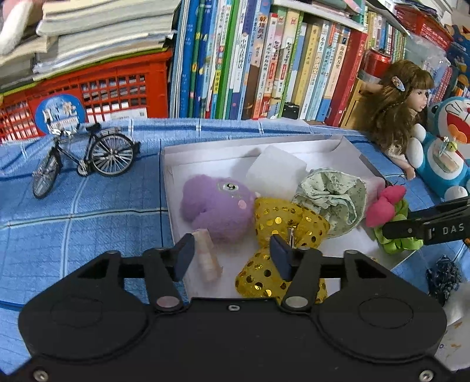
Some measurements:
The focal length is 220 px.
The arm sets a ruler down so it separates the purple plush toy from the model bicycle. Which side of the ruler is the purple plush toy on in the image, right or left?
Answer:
right
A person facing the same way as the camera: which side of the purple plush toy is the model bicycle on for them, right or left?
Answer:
left
